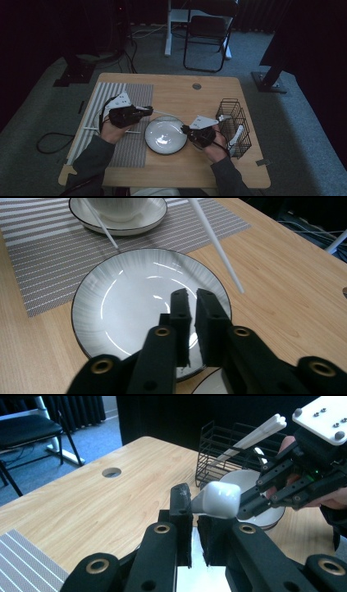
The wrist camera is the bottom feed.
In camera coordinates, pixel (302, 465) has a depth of 8.4 inches.
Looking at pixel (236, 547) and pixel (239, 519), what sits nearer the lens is pixel (236, 547).
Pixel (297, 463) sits 8.7 inches from the camera.
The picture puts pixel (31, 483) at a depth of 55.9 inches.
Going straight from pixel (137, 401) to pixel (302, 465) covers 56.0 inches.
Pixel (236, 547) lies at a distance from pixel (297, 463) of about 8.0 inches.
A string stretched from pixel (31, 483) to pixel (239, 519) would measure 65.4 inches.
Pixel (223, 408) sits 48.5 inches from the camera.
